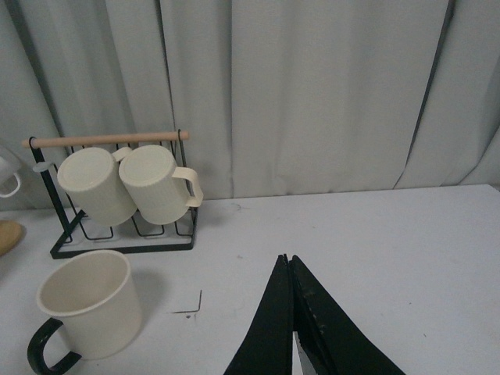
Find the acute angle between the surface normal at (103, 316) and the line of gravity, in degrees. 85
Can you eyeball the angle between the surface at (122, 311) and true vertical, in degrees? 6
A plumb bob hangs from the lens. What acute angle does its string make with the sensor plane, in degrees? 30
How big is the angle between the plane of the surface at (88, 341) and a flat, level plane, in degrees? 82
